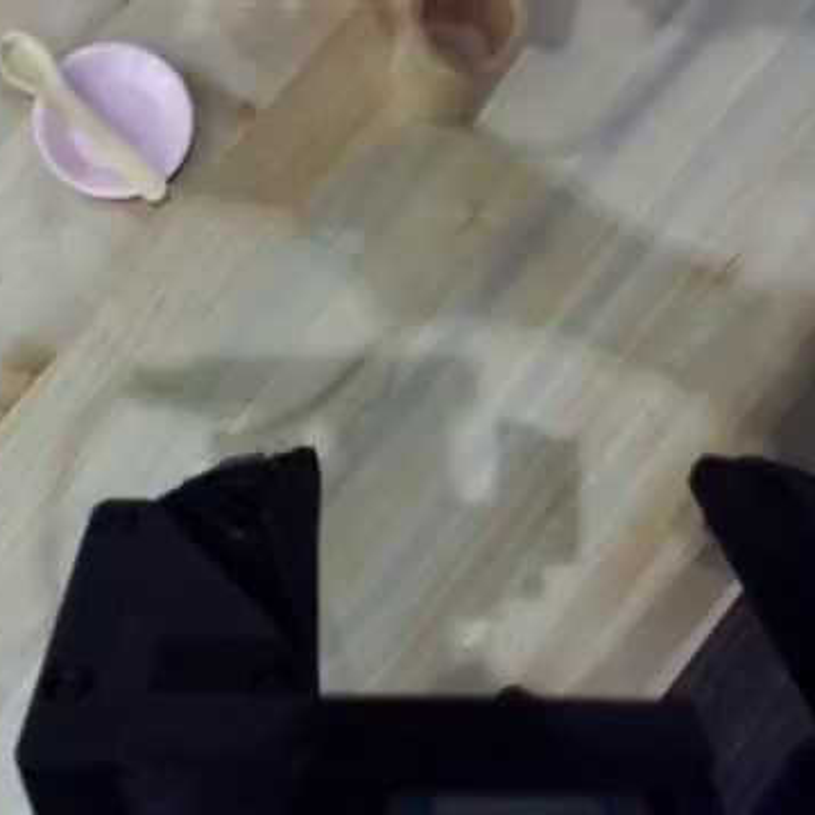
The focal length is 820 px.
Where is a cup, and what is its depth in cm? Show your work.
Position in the image: (456, 35)
Edges: (392, 62), (512, 62)
Size in the image = 512 - 392 = 120 px
Physical size ≈ 5.9 cm
Depth = focal length × physical size / size in the image = 820 × 5.9 / 120 = 40.3 cm
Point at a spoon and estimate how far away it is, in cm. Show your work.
Position in the image: (28, 69)
Edges: (1, 42), (167, 183)
Size in the image = √((167 - 1)² + (183 - 42)²) = 218 px
Physical size ≈ 11.3 cm
Depth = focal length × physical size / size in the image = 820 × 11.3 / 218 = 42.5 cm
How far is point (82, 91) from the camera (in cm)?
42.0
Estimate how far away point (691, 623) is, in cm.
44.0
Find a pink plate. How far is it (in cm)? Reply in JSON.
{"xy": [125, 80], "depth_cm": 42.1}
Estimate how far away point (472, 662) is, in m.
0.43
